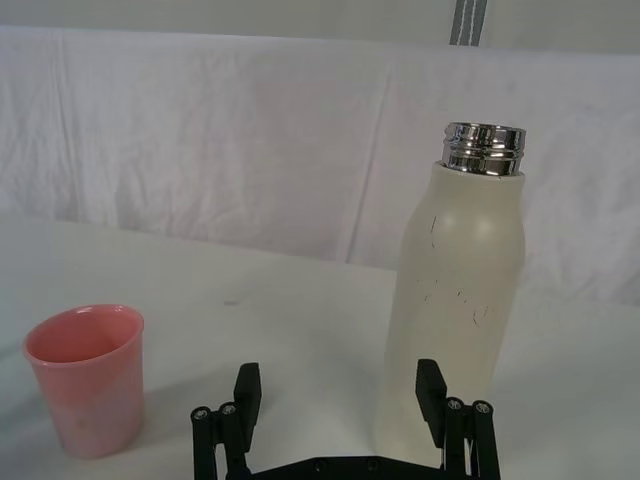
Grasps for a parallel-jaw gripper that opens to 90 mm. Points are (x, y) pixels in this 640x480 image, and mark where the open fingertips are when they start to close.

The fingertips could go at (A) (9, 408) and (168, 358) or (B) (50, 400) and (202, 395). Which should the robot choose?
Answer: A

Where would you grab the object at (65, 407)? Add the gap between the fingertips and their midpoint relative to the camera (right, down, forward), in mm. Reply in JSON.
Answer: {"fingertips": [[10, 391], [163, 348]], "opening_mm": 90, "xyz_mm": [-154, 82, 263]}

